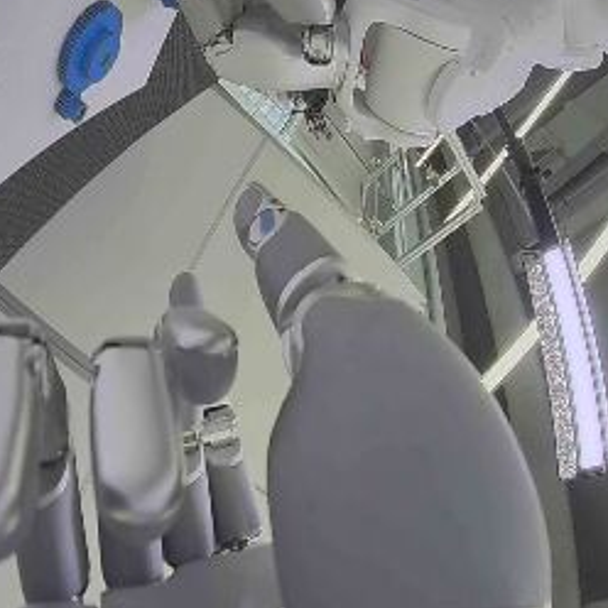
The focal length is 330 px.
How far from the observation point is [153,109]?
465 millimetres

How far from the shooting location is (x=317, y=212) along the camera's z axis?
139.5 centimetres

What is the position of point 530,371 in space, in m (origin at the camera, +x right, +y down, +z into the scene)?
(1.727, 0.360, 2.179)

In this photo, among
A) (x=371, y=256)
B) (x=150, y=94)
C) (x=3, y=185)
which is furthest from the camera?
(x=371, y=256)

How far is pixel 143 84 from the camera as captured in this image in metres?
0.358

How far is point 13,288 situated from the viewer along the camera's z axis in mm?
705

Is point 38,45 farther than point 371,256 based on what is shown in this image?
No

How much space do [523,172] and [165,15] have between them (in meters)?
0.732

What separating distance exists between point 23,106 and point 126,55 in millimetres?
136

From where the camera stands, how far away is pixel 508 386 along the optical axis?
230.3cm

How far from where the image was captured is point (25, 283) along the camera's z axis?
74.1cm

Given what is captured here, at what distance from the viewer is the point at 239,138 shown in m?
1.357

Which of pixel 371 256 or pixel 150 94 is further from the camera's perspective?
pixel 371 256

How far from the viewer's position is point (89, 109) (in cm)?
26.9

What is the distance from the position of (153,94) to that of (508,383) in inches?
106.92

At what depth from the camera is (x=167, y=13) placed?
0.290m

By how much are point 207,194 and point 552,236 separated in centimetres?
116.6

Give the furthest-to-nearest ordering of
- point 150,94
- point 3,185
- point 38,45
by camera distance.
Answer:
point 150,94, point 3,185, point 38,45

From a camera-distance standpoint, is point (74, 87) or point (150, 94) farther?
point (150, 94)

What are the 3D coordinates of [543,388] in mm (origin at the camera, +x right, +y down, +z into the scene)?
(1738, 435, 2028)

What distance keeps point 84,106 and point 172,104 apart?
37.3 centimetres

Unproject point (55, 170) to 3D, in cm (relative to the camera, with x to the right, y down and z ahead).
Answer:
(-25.7, -12.1, 28.0)

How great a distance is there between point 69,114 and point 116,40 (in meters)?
0.060
